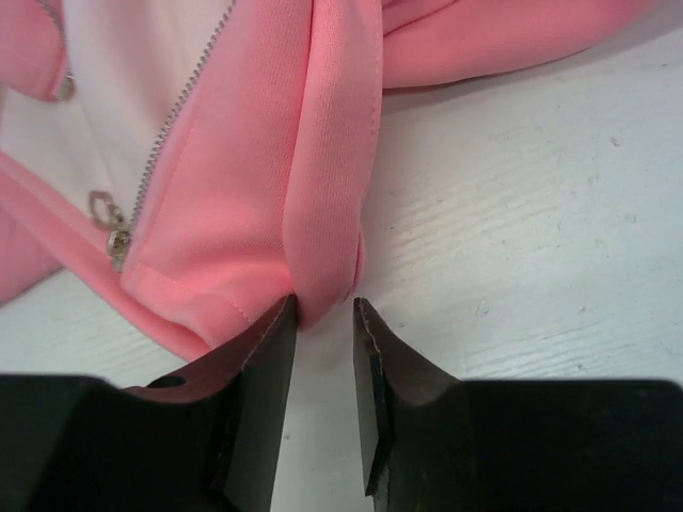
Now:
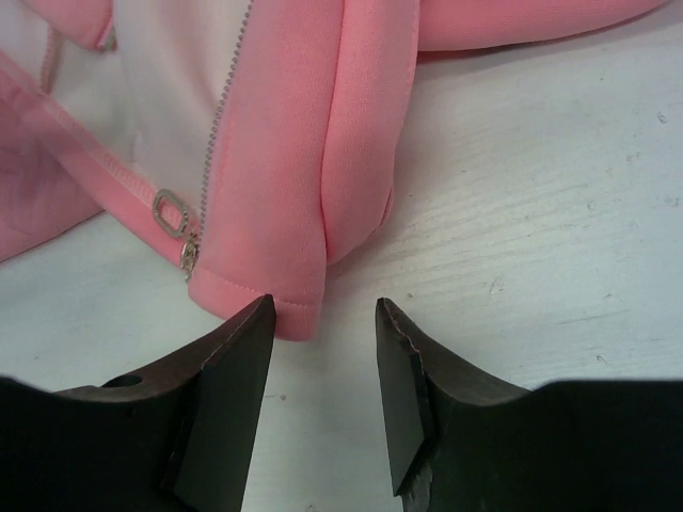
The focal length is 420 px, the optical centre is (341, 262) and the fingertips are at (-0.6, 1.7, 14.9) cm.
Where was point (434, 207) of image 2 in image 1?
[416, 238]
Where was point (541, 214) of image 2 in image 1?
[516, 238]
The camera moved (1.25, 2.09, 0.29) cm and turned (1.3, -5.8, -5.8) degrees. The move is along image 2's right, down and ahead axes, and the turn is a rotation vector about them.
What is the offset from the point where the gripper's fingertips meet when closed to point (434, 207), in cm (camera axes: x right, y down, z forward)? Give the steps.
Same point in image 1: (416, 238)
Lens distortion: small
Without the rotation = (416, 238) rotated by (-1.3, 5.8, 5.8) degrees = (462, 257)
Shift in y = 257 - 207 = 50 px
Pixels from centre = 257 - 262 = -5 px
Depth = (focal length × move down - pixels from centre × move ahead) / shift = (420 × 2.09 - (-5) × 0.29) / 50 = (877.8 - (-1.45)) / 50 = 879.25 / 50 = 17.6 cm
Right of the camera = (x - centre x) × depth / focal length = (434 - 341) × 17.6 / 420 = 3.9 cm
Down from the camera = (y - centre y) × depth / focal length = (207 - 262) × 17.6 / 420 = -2.3 cm
Offset = (right, down, depth) - fingertips = (3.9, -2.3, 17.6) - (-0.6, 1.7, 14.9) = (4.5, -4.0, 2.7) cm
Is that point where the fingertips would close? no
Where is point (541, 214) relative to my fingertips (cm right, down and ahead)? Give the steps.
Same point in image 1: (516, 238)
Lens distortion: small
Without the rotation = (516, 238) rotated by (-1.3, 5.8, 5.8) degrees = (569, 267)
Shift in y = 267 - 214 = 53 px
Pixels from centre = 267 - 262 = 5 px
Depth = (focal length × move down - pixels from centre × move ahead) / shift = (420 × 2.09 - 5 × 0.29) / 53 = (877.8 - 1.45) / 53 = 876.35 / 53 = 16.5 cm
Right of the camera = (x - centre x) × depth / focal length = (541 - 341) × 16.5 / 420 = 7.9 cm
Down from the camera = (y - centre y) × depth / focal length = (214 - 262) × 16.5 / 420 = -1.9 cm
Offset = (right, down, depth) - fingertips = (7.9, -1.9, 16.5) - (-0.6, 1.7, 14.9) = (8.5, -3.6, 1.6) cm
Is that point where the fingertips would close? no
